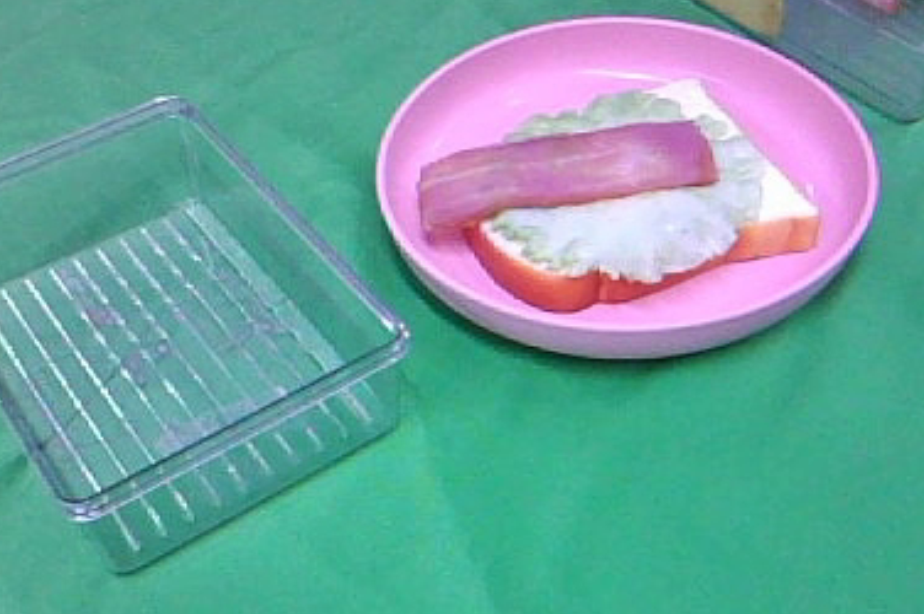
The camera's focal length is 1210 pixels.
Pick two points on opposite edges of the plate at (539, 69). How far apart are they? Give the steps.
True size ≈ 20.8 cm
Edge pixels: (377, 187), (878, 187)
Apparent size = 878 - 377 = 501 px
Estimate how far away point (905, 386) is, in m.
0.467
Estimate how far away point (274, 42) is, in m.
0.645
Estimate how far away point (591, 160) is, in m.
0.509
